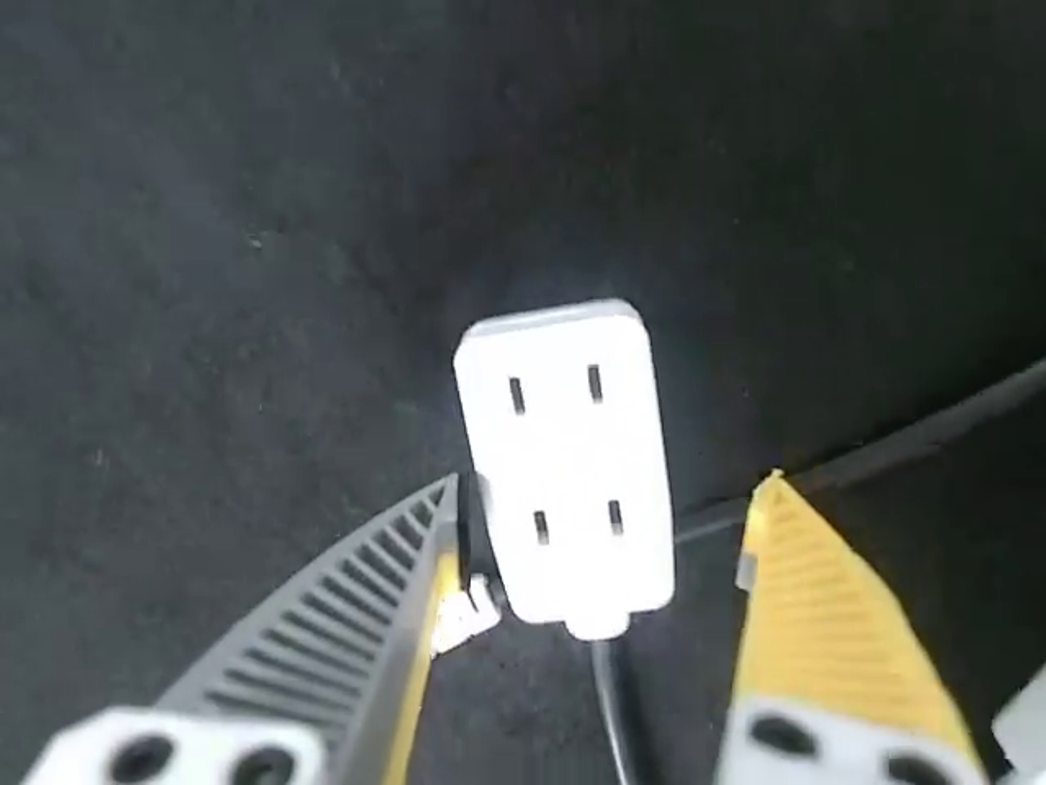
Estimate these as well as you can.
Prompt: real length of the white outlet socket at (564,466)?
Options: 5.7 centimetres | 3.5 centimetres
Response: 5.7 centimetres

Prompt: Teleop here, how wide is the white outlet socket at (564,466) so I can set the jaws?
Options: 1.5 centimetres | 2.9 centimetres | 0.7 centimetres | 0.4 centimetres
Response: 2.9 centimetres

Prompt: How far away does the white outlet socket at (564,466) sit from the point where this was shot?
Options: 23.0 centimetres | 11.6 centimetres
Response: 11.6 centimetres

